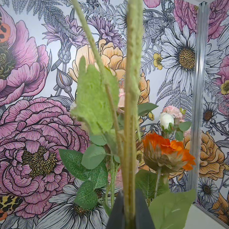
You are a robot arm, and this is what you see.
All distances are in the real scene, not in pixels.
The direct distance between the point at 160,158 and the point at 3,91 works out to 46 cm.
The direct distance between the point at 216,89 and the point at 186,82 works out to 14 cm.
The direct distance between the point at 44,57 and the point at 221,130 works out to 78 cm.
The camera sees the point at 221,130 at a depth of 64 cm.
